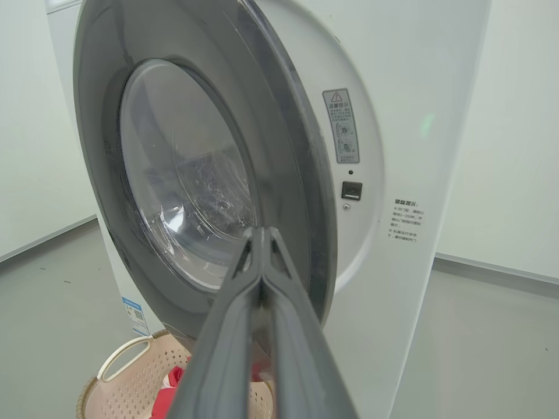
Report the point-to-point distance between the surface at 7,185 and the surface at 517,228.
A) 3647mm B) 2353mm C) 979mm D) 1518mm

D)

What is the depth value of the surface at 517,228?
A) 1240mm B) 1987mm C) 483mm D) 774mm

D)

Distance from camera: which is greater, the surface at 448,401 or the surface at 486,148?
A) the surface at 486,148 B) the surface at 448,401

A)

